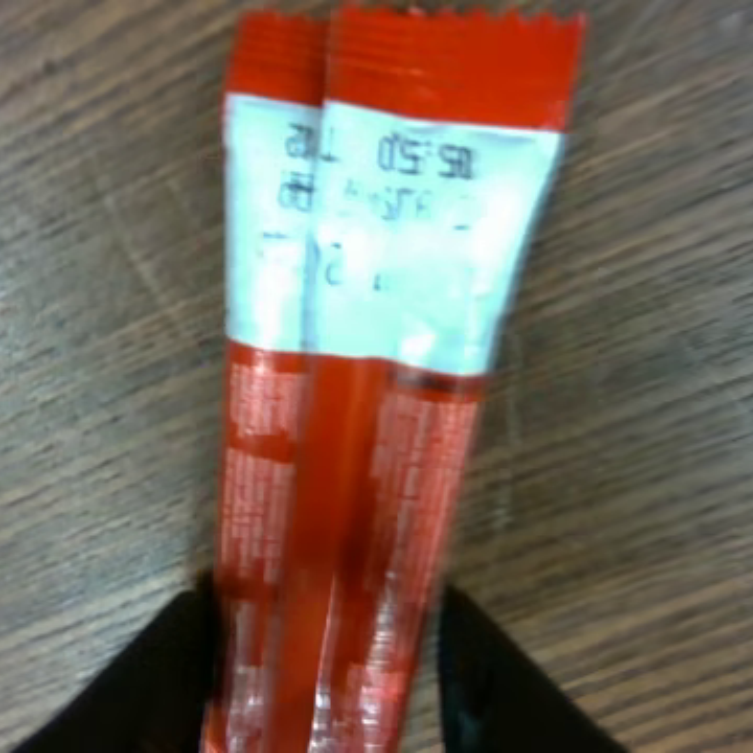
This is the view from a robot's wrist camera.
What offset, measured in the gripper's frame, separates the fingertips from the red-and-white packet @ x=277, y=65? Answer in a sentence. To touch the red-and-white packet @ x=277, y=65, the robot must shift its gripper 4 mm left, 71 mm up and 2 mm forward.
